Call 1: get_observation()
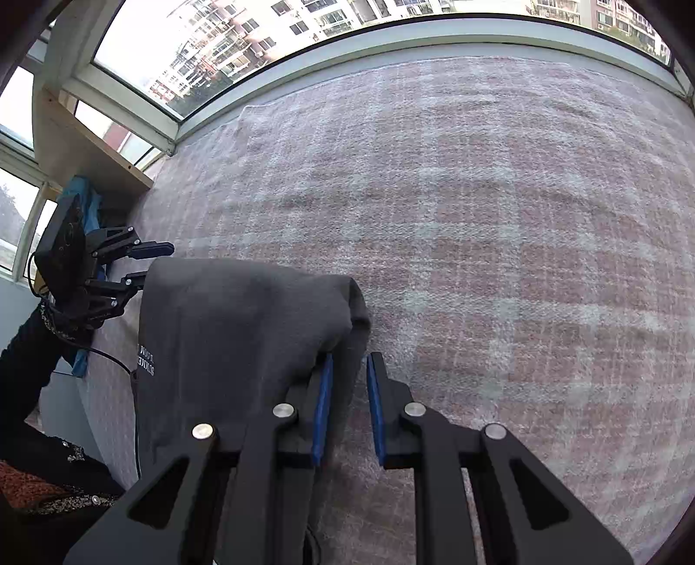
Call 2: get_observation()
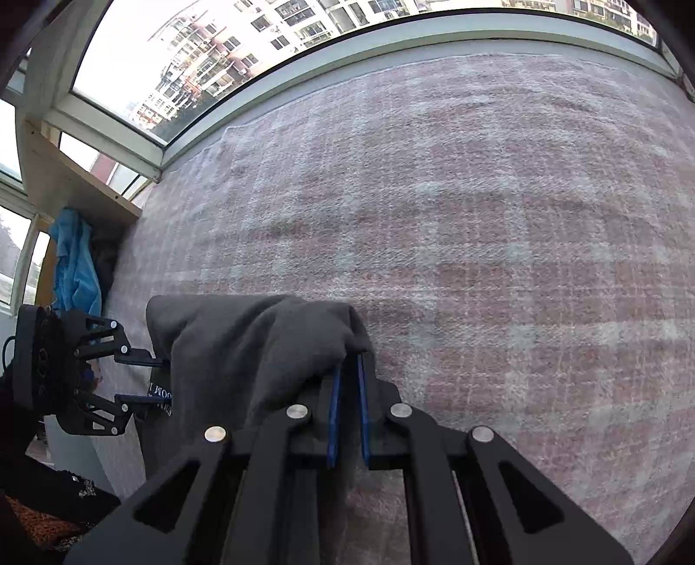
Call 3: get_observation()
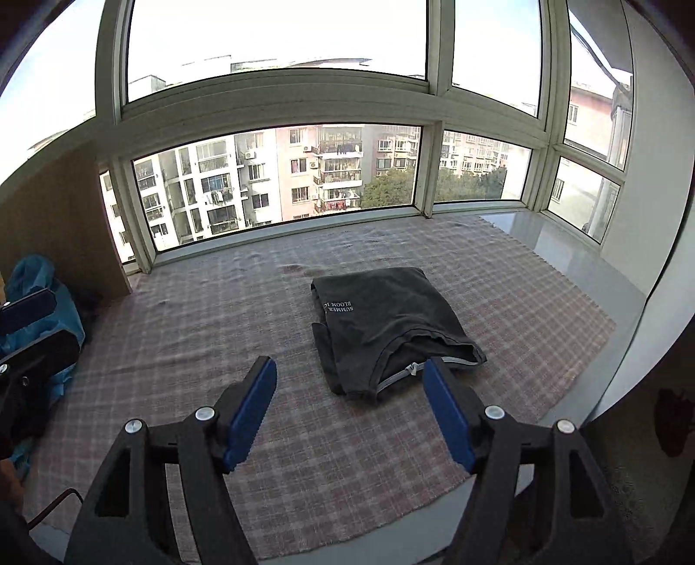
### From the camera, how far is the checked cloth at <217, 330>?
49.6 centimeters

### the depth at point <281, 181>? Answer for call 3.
72.7 centimeters

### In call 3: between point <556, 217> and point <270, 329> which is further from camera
point <556, 217>

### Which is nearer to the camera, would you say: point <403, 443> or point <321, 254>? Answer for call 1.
point <403, 443>

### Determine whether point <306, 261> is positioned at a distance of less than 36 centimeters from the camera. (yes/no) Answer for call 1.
yes

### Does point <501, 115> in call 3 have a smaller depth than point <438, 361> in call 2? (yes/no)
no

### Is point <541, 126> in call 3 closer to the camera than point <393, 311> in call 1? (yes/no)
no

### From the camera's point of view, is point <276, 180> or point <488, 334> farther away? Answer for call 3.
point <276, 180>

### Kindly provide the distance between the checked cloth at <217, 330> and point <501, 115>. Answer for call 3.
122.5 centimeters

